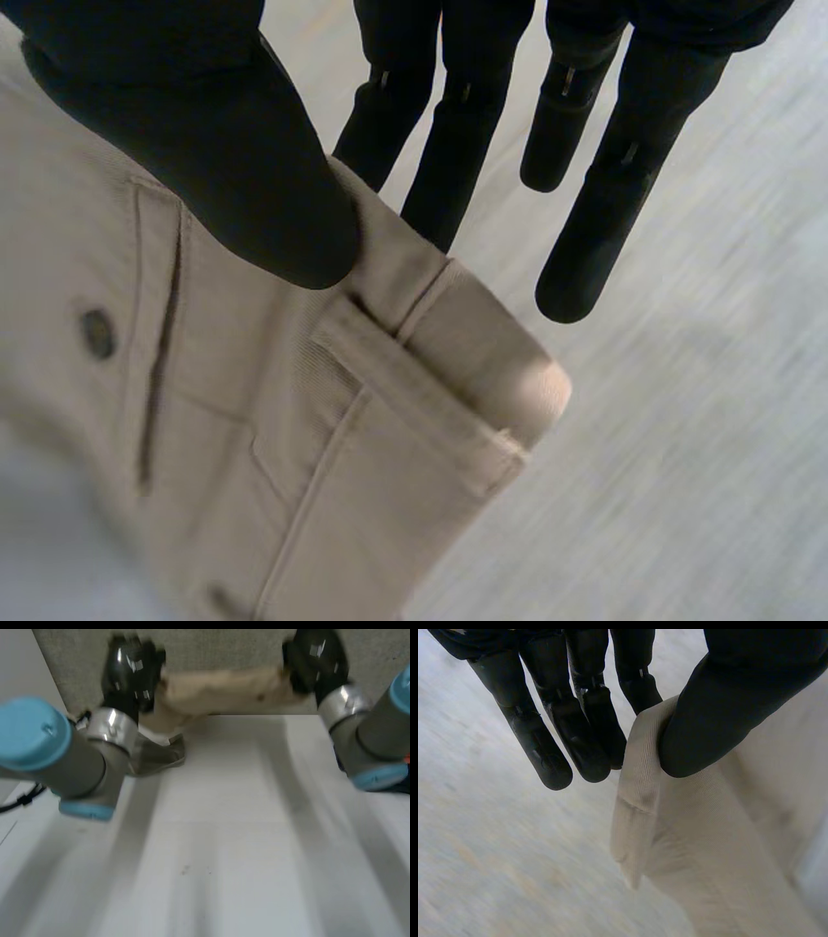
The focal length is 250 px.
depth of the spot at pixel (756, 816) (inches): 23.1
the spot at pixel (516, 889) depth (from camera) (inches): 21.0
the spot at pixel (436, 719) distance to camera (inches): 26.0
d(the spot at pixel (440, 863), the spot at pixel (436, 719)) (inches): 14.8
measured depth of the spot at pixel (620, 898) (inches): 20.9
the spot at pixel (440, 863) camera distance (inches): 21.6
